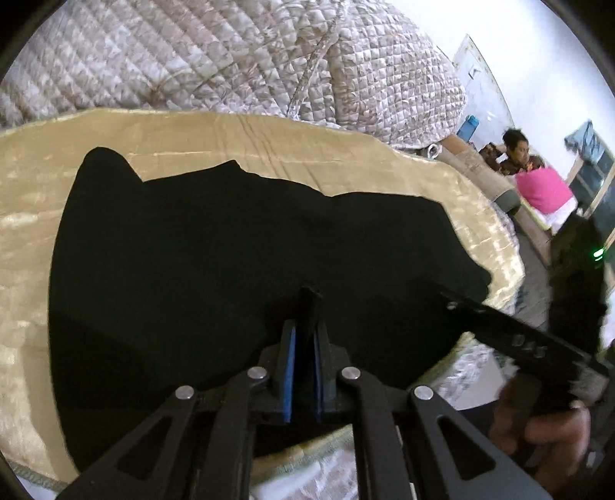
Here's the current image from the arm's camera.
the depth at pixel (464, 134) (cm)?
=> 83.2 centimeters
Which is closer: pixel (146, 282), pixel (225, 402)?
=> pixel (225, 402)
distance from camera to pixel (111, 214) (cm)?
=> 12.9 centimeters
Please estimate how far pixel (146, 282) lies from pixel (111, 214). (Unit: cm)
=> 6.9 centimeters
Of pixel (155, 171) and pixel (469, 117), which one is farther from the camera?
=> pixel (469, 117)
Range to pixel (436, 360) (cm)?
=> 17.4 centimeters
